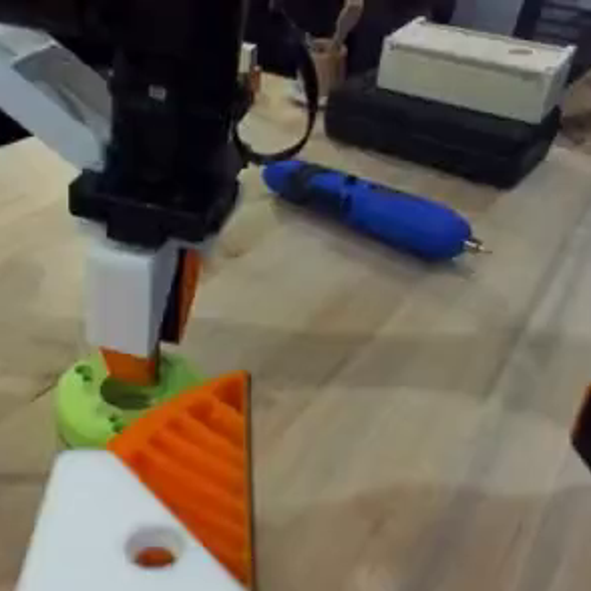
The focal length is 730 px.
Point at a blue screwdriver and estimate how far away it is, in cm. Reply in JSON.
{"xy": [409, 222], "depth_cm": 61.2}
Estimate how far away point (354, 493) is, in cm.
39.8
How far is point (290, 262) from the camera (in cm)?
60.6
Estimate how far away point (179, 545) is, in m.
0.134
